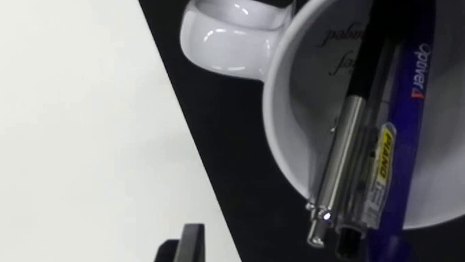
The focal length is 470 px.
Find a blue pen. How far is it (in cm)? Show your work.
Location: (399, 132)
Endpoints: (380, 132), (419, 136)
Span in pixels = √((419 - 380)² + (136 - 132)²) = 39 px
Actual span ≈ 1.4 cm
Depth = focal length × actual span / span in pixels = 470 × 1.4 / 39 = 16.9 cm
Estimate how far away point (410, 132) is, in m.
0.166
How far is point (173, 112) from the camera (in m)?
0.264
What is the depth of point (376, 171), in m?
0.163
